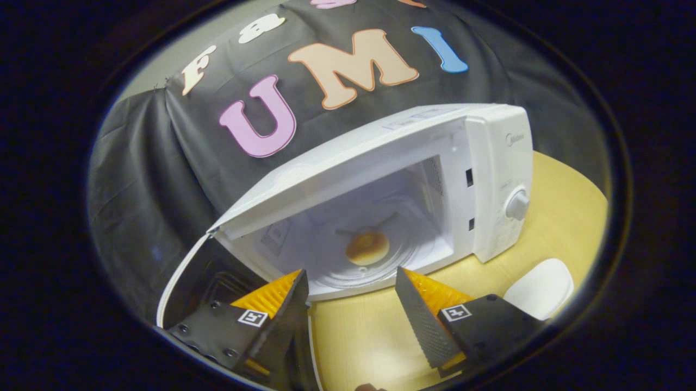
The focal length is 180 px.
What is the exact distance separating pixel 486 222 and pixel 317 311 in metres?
0.331

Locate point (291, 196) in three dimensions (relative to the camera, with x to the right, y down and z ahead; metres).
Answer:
(-0.053, -0.004, 0.156)

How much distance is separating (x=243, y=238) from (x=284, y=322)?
18.5 cm

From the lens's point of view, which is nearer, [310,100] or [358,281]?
[358,281]

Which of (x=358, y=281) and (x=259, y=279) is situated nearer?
(x=259, y=279)

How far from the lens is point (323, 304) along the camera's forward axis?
281mm

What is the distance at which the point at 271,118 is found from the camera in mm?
490

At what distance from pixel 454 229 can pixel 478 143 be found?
13.5 cm

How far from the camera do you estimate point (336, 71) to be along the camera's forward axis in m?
0.411

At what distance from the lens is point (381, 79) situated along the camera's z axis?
428 millimetres

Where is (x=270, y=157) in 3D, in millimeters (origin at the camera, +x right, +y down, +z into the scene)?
(-278, -173, 560)

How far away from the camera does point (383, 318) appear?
0.212 metres

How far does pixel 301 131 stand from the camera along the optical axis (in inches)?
20.46

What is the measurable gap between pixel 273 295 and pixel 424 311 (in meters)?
0.096

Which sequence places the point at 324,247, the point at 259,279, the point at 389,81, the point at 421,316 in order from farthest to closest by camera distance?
the point at 389,81, the point at 324,247, the point at 259,279, the point at 421,316

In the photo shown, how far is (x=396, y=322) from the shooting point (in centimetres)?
19.5

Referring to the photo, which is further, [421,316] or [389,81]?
[389,81]

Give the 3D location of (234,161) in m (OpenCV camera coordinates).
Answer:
(-0.439, -0.172, 0.547)

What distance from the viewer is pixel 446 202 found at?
19.1cm

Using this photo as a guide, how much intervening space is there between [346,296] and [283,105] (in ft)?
2.047

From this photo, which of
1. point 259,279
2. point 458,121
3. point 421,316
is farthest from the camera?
point 259,279

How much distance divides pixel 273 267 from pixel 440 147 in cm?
29.4

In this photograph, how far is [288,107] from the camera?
474 millimetres
